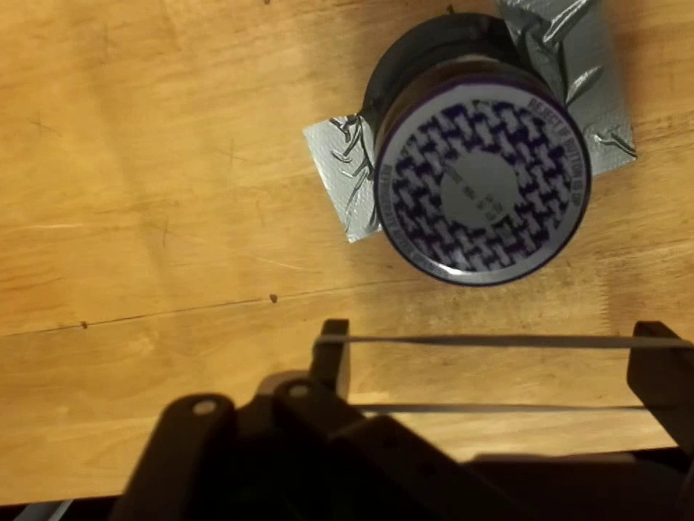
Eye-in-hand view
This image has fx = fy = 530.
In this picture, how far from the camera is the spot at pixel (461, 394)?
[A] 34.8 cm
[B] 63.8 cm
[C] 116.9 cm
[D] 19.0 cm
[A] 34.8 cm
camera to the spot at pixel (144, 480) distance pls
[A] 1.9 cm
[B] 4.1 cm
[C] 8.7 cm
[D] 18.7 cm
[C] 8.7 cm
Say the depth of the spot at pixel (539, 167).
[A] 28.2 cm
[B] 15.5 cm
[B] 15.5 cm
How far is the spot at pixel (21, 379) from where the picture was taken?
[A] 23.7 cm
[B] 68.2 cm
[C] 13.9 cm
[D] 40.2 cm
[D] 40.2 cm
